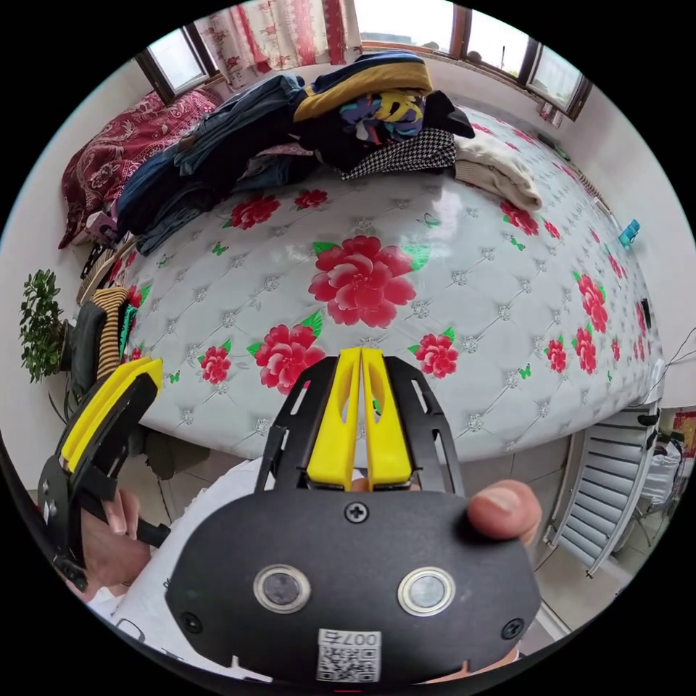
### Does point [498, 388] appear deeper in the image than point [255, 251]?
No

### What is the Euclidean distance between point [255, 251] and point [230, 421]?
About 420 mm

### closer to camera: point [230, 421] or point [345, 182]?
Point [230, 421]

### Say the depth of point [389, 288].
About 417 mm

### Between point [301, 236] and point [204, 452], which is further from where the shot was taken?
Point [204, 452]

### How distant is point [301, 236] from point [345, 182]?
About 245 mm

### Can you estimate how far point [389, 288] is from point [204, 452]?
About 1692 mm

